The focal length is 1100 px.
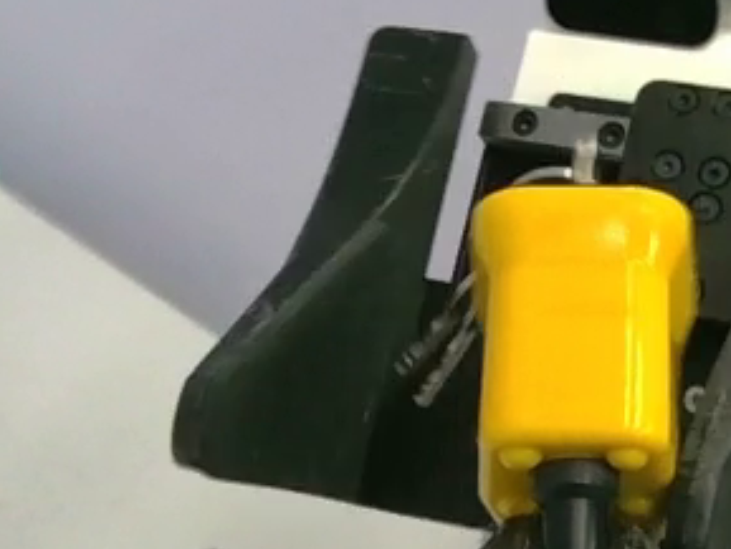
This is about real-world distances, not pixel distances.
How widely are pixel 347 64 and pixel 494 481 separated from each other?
656mm

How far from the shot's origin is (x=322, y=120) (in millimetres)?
789

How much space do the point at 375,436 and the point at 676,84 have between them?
97 mm

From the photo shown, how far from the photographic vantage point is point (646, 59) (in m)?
0.26

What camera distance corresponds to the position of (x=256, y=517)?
28.87 inches

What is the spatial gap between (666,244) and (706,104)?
4.14 inches

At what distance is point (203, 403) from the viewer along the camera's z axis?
0.526 ft

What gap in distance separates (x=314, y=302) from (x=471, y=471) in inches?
2.22

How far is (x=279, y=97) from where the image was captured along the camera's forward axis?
2.596ft

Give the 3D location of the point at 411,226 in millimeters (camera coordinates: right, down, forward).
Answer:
(9, -9, 213)

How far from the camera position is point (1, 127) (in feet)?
2.83

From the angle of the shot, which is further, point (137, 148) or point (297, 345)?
point (137, 148)

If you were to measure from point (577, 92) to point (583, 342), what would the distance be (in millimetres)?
142

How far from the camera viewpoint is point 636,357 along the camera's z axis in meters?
0.12

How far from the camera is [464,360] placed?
0.744ft

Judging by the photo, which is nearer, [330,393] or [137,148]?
[330,393]

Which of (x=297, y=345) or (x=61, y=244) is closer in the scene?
(x=297, y=345)

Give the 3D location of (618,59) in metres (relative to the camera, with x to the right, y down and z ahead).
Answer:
(0.059, -0.050, 0.258)

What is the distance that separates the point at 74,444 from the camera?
2.314 ft

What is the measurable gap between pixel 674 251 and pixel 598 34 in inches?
5.47

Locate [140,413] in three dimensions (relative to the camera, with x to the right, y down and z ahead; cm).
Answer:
(-14.0, 9.2, 74.8)

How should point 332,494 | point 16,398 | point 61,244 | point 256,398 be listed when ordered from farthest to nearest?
point 61,244
point 16,398
point 332,494
point 256,398

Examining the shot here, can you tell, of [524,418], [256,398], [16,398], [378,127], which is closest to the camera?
[524,418]
